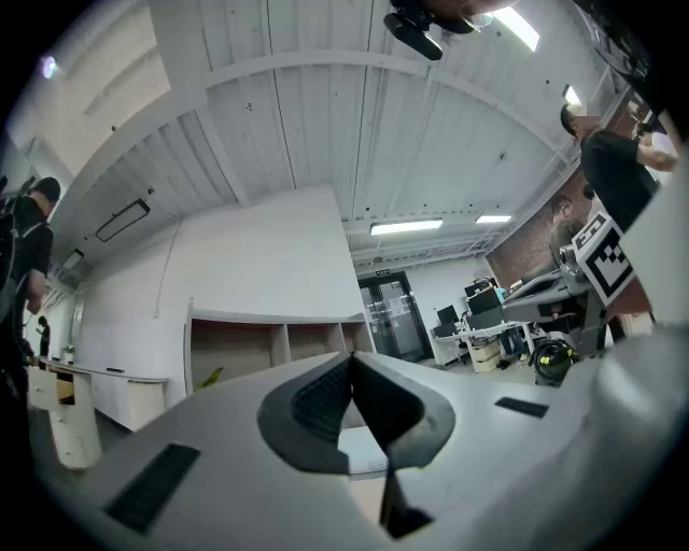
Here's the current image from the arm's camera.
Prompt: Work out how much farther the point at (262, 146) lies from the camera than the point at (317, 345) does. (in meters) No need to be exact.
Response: 0.4

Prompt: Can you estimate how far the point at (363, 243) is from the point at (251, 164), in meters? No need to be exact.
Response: 2.2

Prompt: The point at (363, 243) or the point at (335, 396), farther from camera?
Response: point at (363, 243)

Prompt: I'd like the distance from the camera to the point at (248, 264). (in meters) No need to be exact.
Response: 1.3

